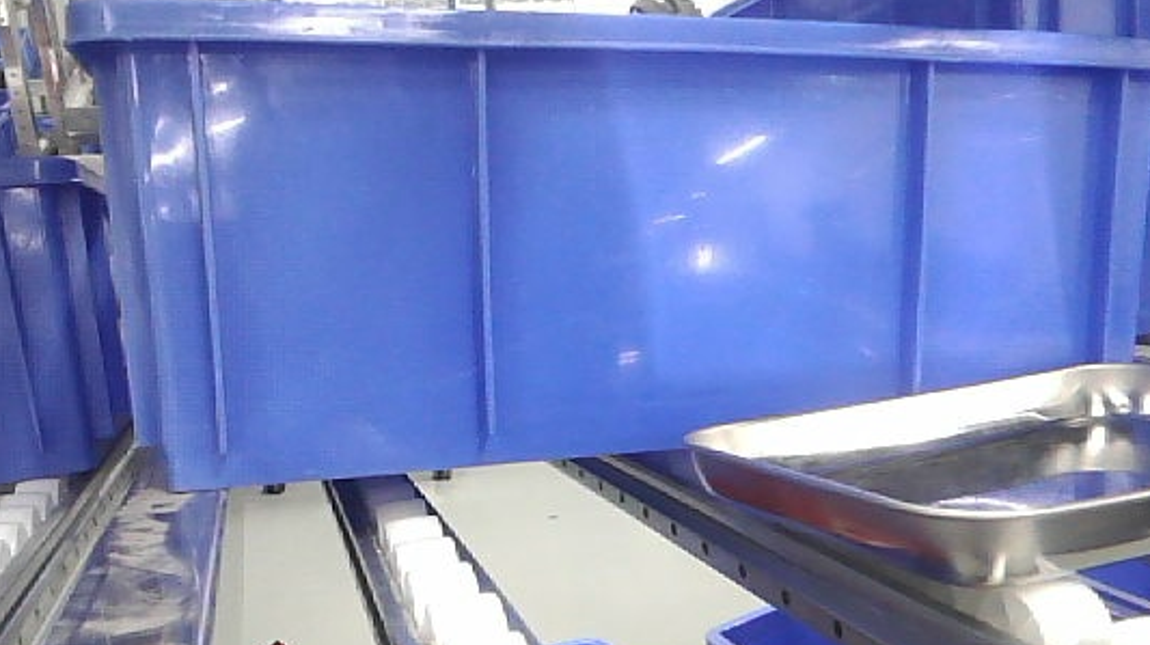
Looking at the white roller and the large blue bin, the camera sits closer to the white roller.
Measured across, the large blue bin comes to 6.8 inches.
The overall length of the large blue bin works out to 18.5 inches.
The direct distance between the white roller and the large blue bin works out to 9.3 inches.
